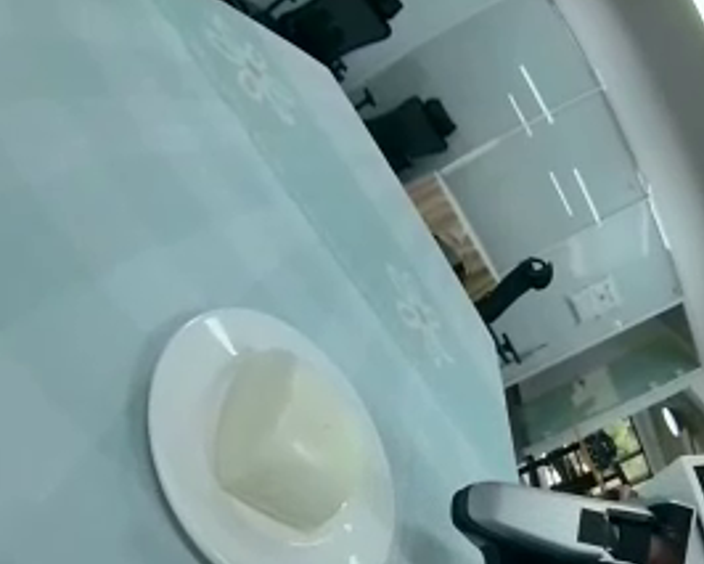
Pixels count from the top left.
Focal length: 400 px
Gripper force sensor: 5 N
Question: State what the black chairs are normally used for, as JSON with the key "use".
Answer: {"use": "sitting on"}

Question: From the camera, how far is the plate at [205, 504]?
Answer: 13.7 cm

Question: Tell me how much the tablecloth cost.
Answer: Can't tell from a photo.

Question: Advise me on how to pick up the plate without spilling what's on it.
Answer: Grip it firmly by the rim and keep it level so the pale lump doesn't slide off.

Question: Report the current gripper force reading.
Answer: The gripper force sensor reads 5 N.

